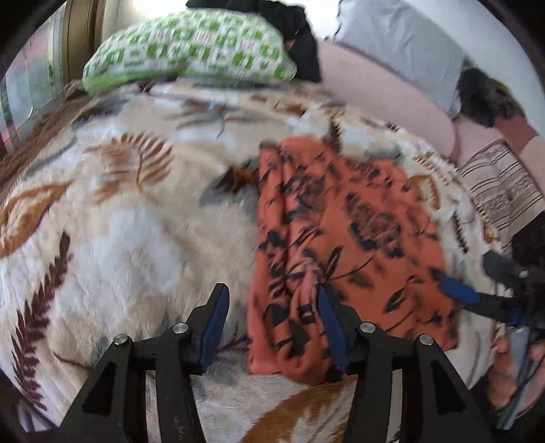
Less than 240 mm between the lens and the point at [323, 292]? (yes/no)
yes
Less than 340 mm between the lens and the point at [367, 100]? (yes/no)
no
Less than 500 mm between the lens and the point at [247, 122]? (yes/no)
yes
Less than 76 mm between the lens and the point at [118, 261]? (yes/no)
no
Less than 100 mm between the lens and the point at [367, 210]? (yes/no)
no
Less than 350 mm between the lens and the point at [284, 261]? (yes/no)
yes
